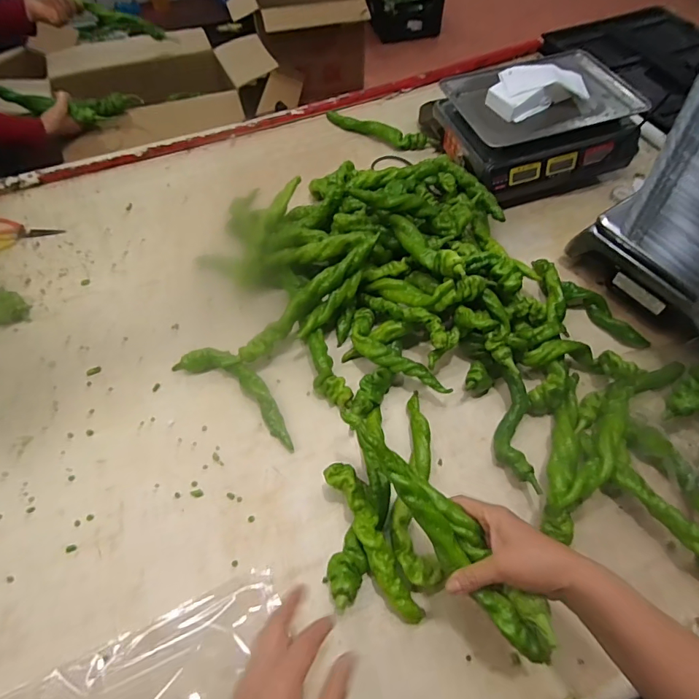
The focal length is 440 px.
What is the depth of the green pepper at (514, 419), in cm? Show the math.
Edges: (504, 367), (520, 481)
Real size: about 16.3 cm
Size in pixels = sqrt((520 - 504)^2 + (481 - 367)^2) = 115 px
Distance from the camera = focal length * real size / size in pixels = 440 * 16.3 / 115 = 62.4 cm
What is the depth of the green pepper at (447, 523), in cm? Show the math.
Edges: (348, 413), (551, 654)
Real size: about 31.6 cm
Size in pixels = sqrt((551 - 348)^2 + (654 - 413)^2) = 315 px
Distance from the camera = focal length * real size / size in pixels = 440 * 31.6 / 315 = 44.1 cm
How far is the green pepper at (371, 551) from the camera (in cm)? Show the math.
Edges: (335, 463), (413, 624)
Real size: about 21.8 cm
Size in pixels = sqrt((413 - 335)^2 + (624 - 463)^2) = 179 px
Distance from the camera = focal length * real size / size in pixels = 440 * 21.8 / 179 = 53.6 cm
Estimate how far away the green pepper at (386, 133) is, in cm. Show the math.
Edges: (327, 118), (433, 145)
Real size: about 24.8 cm
Size in pixels = sqrt((433 - 327)^2 + (145 - 118)^2) = 109 px
Distance from the camera = focal length * real size / size in pixels = 440 * 24.8 / 109 = 100.1 cm
